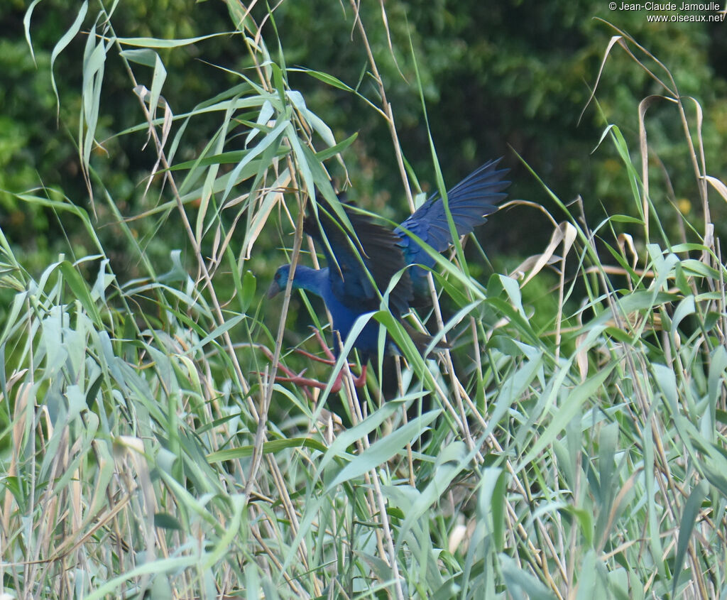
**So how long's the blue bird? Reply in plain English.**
Tip to tip, the blue bird measures about 1.4ft.

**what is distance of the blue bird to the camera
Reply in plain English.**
The blue bird sits 5.4ft from the camera.

